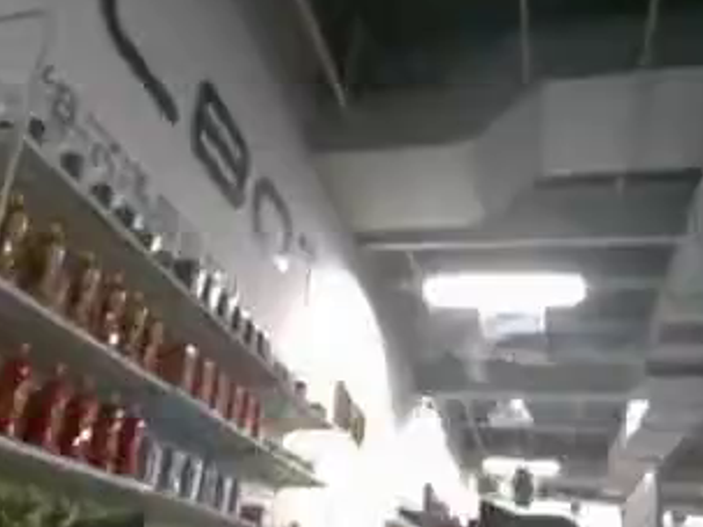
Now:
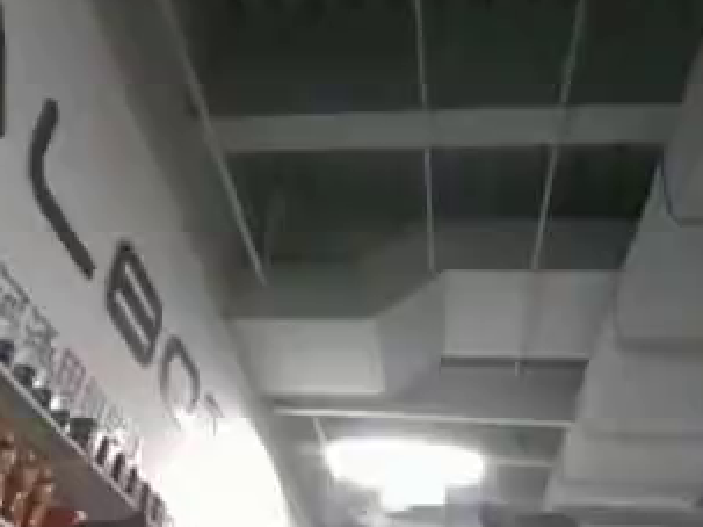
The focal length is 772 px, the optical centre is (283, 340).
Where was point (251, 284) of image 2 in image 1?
[336, 116]
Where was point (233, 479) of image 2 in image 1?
[331, 317]
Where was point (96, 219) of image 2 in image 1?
[174, 58]
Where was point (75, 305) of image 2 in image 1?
[163, 148]
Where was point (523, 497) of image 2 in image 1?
[628, 321]
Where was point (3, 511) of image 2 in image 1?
[120, 348]
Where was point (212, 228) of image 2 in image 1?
[292, 60]
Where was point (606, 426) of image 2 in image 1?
out of view
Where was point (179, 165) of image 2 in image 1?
out of view
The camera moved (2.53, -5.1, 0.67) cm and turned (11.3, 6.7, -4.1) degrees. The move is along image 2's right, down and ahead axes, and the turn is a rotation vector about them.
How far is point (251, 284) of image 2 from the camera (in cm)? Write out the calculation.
Match in image 1: (336, 116)
Lens distortion: small
Corrected for the turn = (336, 116) rotated by (-11.3, -6.7, 4.1) degrees = (255, 275)
Parallax in y = 275 − 284 = -9 px, too small to triangulate
Estimated depth ≈ 528.7 cm
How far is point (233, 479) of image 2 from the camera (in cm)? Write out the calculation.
Match in image 1: (331, 317)
Lens distortion: small
Corrected for the turn = (331, 317) rotated by (-11.3, -6.7, 4.1) degrees = (236, 471)
Parallax in y = 471 − 479 = -8 px, too small to triangulate
Estimated depth ≈ 541.2 cm
